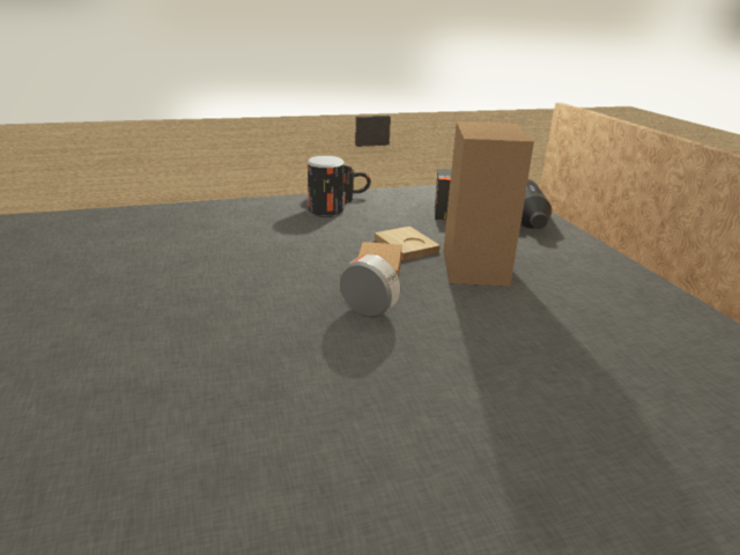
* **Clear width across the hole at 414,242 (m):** 0.039
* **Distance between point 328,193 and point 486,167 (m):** 0.396
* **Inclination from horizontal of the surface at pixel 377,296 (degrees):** 90
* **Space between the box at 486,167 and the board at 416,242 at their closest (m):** 0.007
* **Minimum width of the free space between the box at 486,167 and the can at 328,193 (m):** 0.257
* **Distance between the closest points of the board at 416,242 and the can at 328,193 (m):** 0.137
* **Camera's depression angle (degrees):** 27
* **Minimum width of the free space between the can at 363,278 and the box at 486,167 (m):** 0.131
